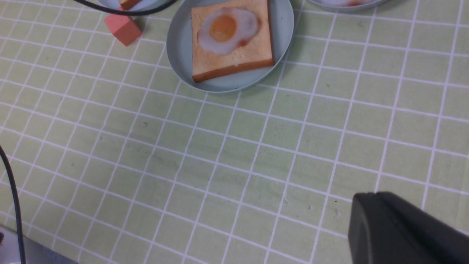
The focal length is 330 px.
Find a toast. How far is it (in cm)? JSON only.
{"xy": [251, 57], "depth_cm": 44.2}
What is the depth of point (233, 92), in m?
0.442
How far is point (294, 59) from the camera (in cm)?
44.7
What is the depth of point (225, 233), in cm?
39.9
